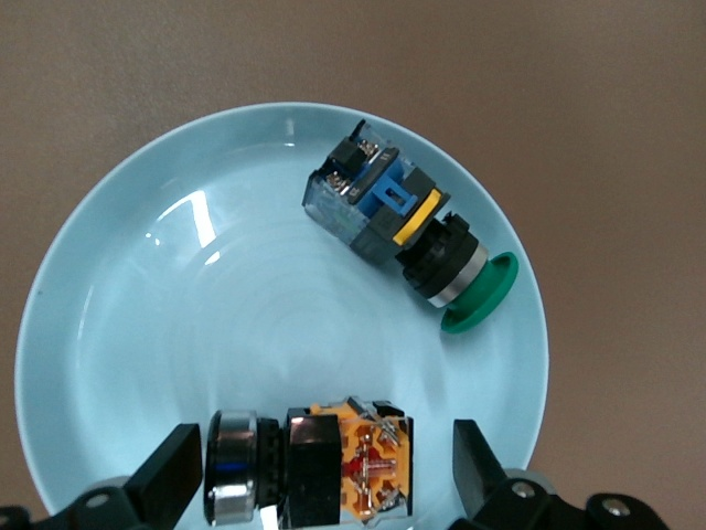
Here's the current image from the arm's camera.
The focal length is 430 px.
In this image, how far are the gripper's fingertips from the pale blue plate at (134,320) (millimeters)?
84 mm

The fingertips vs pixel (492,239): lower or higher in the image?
lower

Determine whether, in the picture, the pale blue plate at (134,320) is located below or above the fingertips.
above

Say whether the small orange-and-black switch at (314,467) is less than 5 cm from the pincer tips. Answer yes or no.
yes

